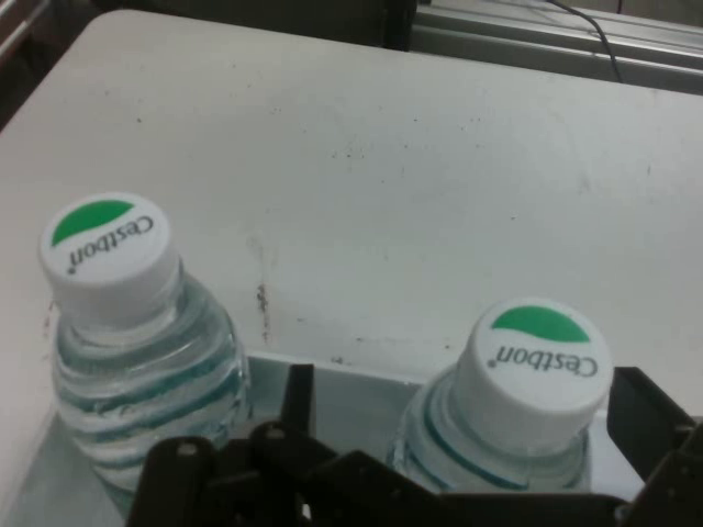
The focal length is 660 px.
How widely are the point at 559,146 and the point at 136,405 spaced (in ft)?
1.272

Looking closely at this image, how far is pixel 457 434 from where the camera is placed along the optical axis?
6.63 inches

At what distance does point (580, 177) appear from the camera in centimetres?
46.7

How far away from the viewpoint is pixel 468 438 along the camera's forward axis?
16.5 cm

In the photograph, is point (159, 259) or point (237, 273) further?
point (237, 273)

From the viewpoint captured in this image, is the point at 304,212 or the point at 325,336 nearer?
the point at 325,336

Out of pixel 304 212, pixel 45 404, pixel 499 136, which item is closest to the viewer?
pixel 45 404

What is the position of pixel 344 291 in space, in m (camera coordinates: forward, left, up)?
(0.391, 0.005, -0.017)

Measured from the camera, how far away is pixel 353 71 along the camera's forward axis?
53.6cm

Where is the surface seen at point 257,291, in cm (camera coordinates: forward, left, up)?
(38.8, 5.5, -1.7)

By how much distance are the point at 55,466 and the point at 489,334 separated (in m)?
0.182

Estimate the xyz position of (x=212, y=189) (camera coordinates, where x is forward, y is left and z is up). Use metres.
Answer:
(0.441, 0.093, 0.049)

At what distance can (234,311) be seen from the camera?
378 millimetres

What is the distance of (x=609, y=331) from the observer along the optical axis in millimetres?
383

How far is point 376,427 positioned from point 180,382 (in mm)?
123

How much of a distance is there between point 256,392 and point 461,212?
0.214 meters

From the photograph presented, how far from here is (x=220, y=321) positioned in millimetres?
199

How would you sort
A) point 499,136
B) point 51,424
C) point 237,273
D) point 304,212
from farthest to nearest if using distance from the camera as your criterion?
1. point 499,136
2. point 304,212
3. point 237,273
4. point 51,424

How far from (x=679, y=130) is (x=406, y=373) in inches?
12.17

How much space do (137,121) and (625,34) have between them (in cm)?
49.6

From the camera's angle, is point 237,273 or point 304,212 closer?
point 237,273

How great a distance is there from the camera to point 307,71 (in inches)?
20.97

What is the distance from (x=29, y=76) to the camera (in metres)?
0.749
